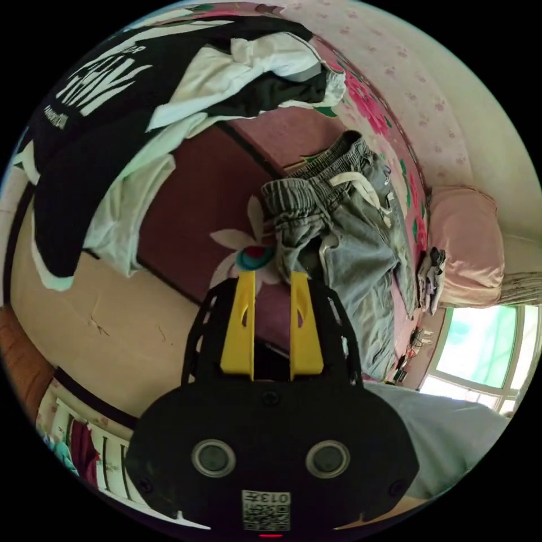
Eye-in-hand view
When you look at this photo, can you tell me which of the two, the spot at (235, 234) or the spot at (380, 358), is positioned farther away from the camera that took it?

The spot at (380, 358)

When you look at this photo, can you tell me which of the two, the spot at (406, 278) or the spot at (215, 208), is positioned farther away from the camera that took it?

The spot at (406, 278)

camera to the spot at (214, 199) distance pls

16.9 cm

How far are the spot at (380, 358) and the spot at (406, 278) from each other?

37.0 cm

